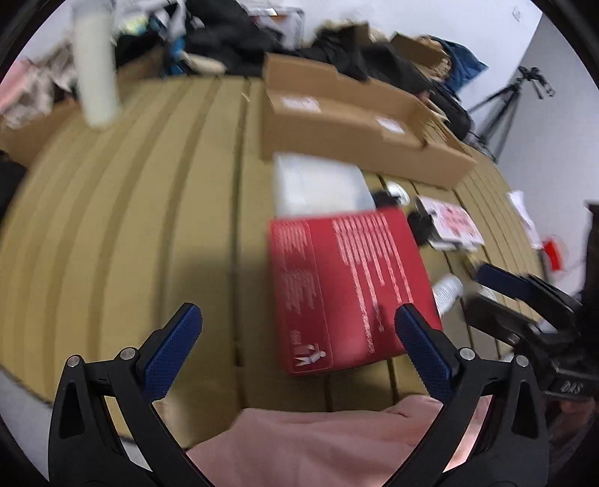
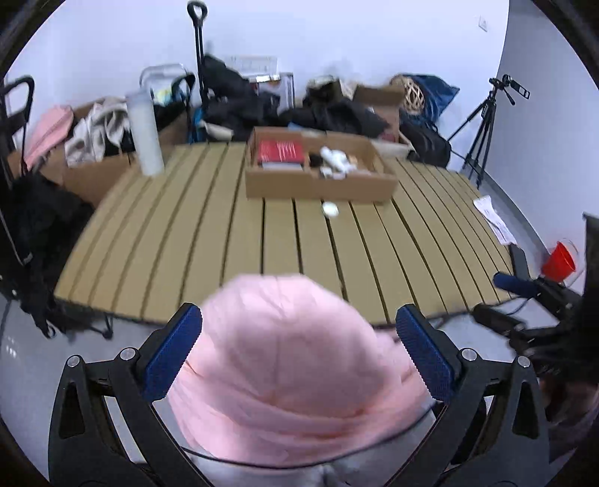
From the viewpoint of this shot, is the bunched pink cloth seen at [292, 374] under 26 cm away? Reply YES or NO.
YES
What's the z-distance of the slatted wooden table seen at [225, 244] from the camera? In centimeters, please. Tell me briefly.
36.5 cm.
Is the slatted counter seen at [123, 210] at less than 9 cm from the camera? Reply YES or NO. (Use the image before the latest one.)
NO
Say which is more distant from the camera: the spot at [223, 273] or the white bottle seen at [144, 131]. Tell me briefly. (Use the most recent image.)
The white bottle seen at [144, 131] is further.
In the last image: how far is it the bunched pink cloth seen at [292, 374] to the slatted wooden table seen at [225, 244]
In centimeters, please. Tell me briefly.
Just about 24.2 cm.
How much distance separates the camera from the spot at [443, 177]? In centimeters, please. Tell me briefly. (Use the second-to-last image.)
Approximately 28.3 cm.
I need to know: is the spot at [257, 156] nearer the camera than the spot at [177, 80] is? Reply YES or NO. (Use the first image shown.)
YES
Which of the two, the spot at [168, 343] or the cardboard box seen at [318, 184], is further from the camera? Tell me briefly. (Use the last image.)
Looks like the cardboard box seen at [318, 184].
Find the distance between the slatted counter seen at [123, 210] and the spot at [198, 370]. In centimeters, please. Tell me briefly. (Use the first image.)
Roughly 16.6 cm in a straight line.
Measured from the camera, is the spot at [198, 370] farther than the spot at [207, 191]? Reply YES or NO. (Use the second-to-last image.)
NO
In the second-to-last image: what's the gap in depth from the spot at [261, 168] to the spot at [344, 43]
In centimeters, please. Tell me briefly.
Around 31.1 cm, I think.
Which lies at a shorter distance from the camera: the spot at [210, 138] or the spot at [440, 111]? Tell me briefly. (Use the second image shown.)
The spot at [210, 138], it seems.
